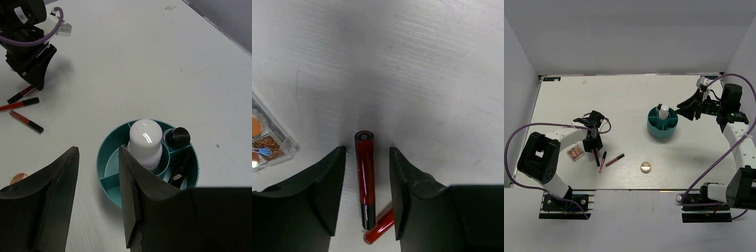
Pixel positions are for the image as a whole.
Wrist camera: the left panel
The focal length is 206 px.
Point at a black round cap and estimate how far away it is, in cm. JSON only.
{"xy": [178, 136], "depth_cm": 29.1}
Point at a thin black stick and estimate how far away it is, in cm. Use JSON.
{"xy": [179, 173], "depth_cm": 30.7}
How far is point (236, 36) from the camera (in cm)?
54.3
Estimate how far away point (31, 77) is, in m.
0.470
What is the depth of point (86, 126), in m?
0.456
